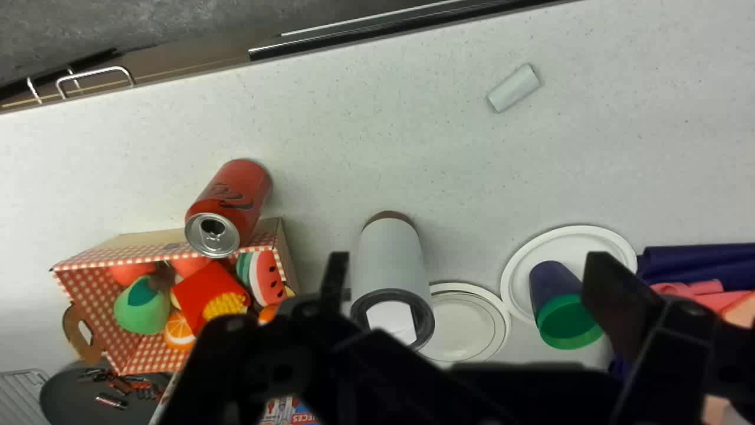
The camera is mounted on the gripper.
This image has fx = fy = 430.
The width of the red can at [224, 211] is 65 mm.
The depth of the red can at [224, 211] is 429 mm.
